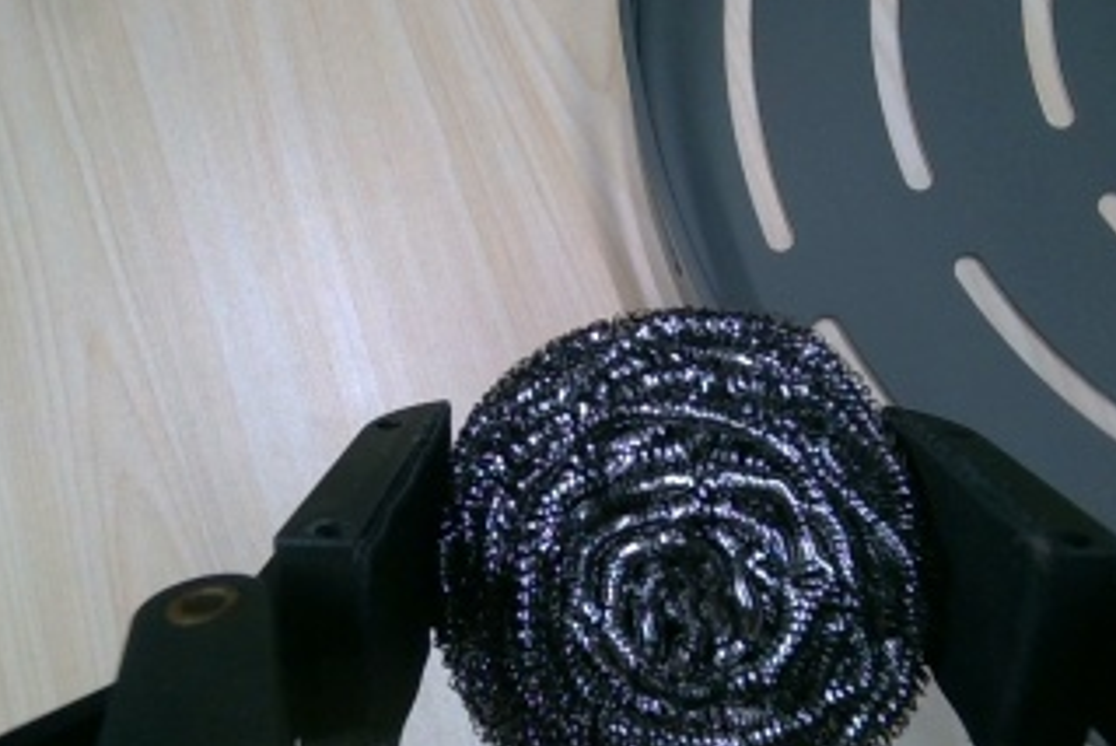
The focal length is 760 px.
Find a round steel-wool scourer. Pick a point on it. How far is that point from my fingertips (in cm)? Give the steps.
Where the fingertips would meet: pixel (646, 457), depth ≈ 11.2 cm
Round steel-wool scourer: pixel (683, 625), depth ≈ 7.0 cm
Forward = object depth - fingertip depth = 7.0 - 11.2 = -4.2 cm
Right of the fingertips ≈ 0.0 cm
Down from the fingertips ≈ 1.2 cm
Total distance = √(forward² + right² + down²) = √((-4.2)² + 0.0² + 1.2²) = 4.4 cm
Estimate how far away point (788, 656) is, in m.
0.069
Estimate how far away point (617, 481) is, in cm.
7.1
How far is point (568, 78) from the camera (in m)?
0.217
